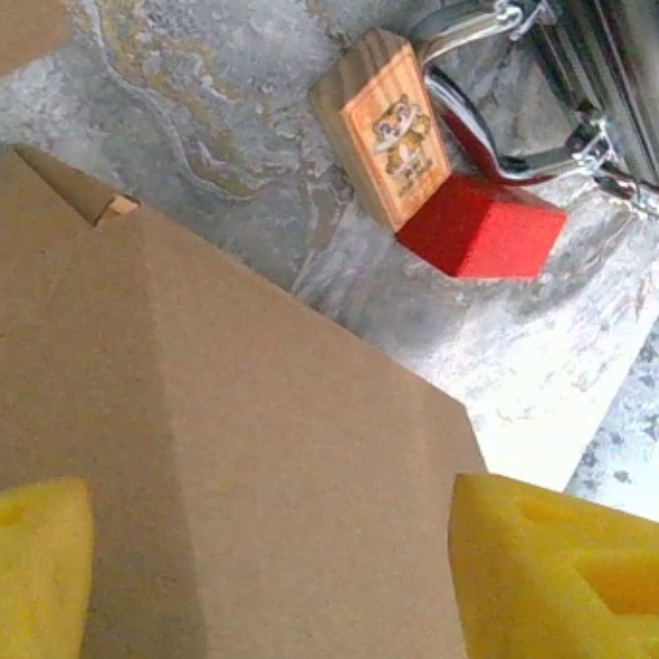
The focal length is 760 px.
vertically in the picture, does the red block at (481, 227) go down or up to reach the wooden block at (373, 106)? up
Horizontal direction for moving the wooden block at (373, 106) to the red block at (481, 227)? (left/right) right
